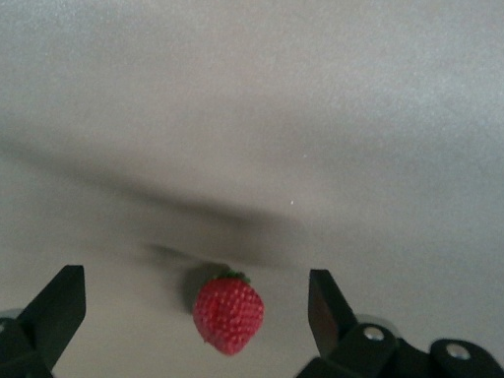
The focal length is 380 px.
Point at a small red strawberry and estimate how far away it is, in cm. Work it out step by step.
Location: (228, 311)
Edges: (208, 282), (247, 341)
Size in pixels = √((247 - 208)² + (341 - 282)²) = 71 px
Real size ≈ 3.0 cm
Depth = focal length × real size / size in pixels = 380 × 3.0 / 71 = 16.1 cm
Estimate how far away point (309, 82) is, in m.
0.16
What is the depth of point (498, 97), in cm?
16.1
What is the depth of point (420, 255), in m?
0.18
